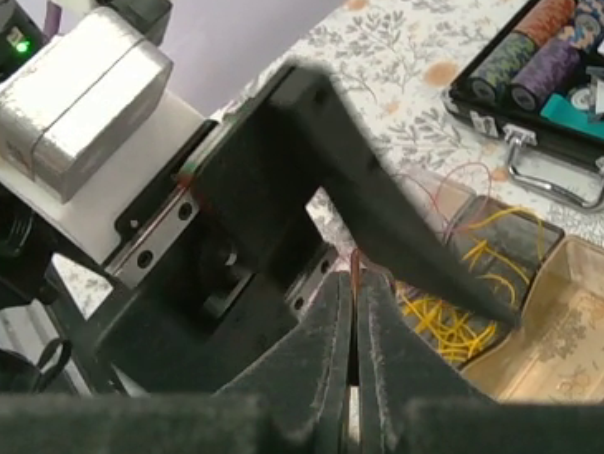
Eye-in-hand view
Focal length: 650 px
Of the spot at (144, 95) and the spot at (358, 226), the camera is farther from the spot at (358, 226).
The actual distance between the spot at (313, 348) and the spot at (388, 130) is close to 24.1 inches.
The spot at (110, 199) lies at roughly 7.7 inches from the camera.
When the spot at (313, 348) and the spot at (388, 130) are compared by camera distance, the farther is the spot at (388, 130).
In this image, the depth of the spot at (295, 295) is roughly 9.6 inches.
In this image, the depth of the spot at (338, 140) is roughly 8.8 inches.
